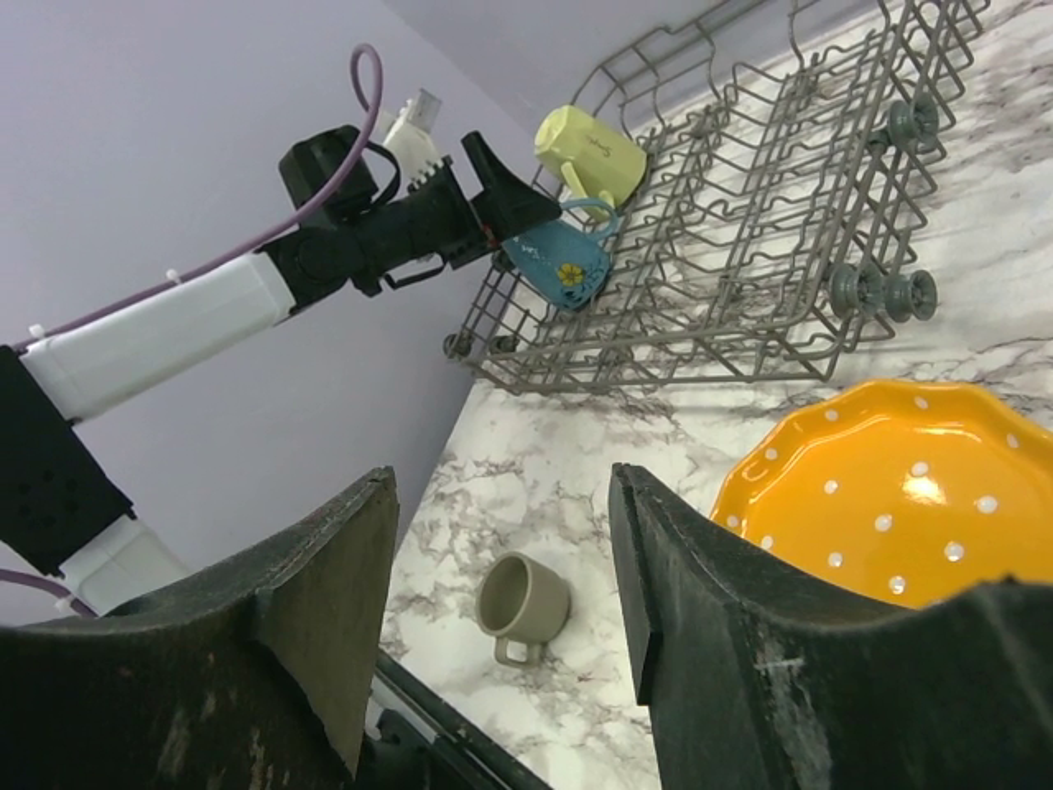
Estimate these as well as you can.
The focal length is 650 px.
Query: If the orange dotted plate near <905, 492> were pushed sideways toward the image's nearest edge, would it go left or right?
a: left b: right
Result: b: right
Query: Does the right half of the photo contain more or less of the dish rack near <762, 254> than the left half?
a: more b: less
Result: a: more
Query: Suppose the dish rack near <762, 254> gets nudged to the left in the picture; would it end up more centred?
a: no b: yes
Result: b: yes
